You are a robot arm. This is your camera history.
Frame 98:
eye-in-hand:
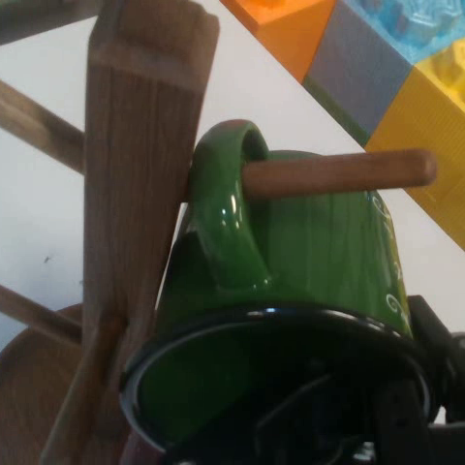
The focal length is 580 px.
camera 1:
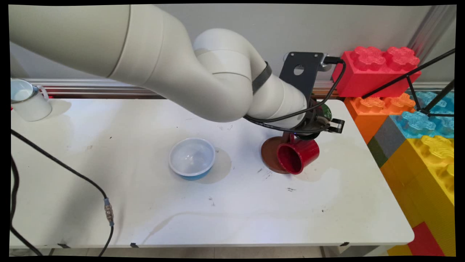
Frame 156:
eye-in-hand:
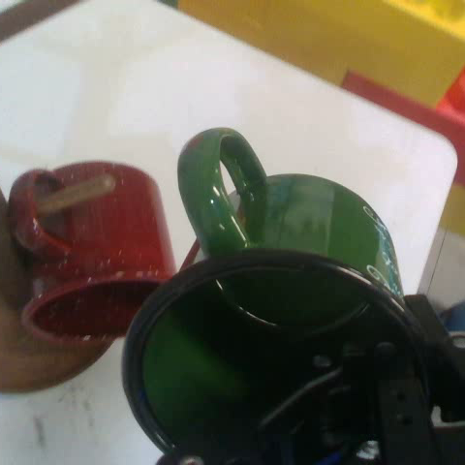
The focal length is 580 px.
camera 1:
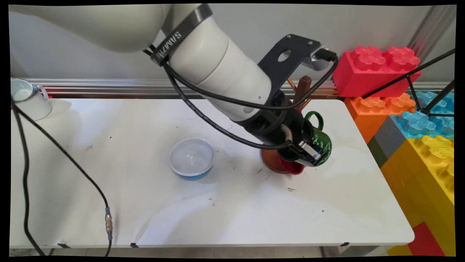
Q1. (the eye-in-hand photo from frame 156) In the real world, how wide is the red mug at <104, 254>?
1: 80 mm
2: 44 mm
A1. 1

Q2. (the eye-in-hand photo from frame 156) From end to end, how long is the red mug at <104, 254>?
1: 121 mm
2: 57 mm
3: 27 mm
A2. 1

